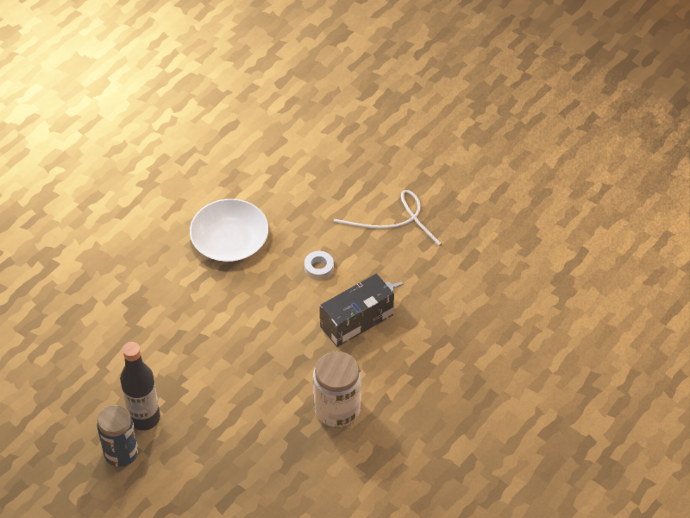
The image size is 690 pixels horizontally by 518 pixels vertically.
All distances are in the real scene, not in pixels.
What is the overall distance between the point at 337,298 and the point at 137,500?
54.2 centimetres

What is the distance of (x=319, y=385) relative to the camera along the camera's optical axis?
2942mm

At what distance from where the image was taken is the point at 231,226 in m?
3.31

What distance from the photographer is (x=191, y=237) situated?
325.5 cm

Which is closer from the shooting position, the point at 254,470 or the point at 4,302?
the point at 254,470

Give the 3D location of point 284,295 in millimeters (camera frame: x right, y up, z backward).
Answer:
(-121, -73, -3209)

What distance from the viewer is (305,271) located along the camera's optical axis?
3237mm

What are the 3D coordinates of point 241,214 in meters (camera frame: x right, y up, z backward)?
(-0.213, 0.091, -3.316)

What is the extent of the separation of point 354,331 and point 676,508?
0.69 meters

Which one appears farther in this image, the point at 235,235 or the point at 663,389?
the point at 235,235

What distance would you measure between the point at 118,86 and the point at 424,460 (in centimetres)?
113.4

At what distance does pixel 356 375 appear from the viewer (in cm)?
293.5

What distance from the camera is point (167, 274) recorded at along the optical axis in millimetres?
3240

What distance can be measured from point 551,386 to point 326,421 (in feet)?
1.44

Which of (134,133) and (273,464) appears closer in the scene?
(273,464)

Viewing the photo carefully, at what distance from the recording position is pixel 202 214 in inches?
129.89

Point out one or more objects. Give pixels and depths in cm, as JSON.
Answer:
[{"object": "bowl", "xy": [228, 230], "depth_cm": 330.2}]

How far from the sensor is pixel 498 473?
9.744 ft
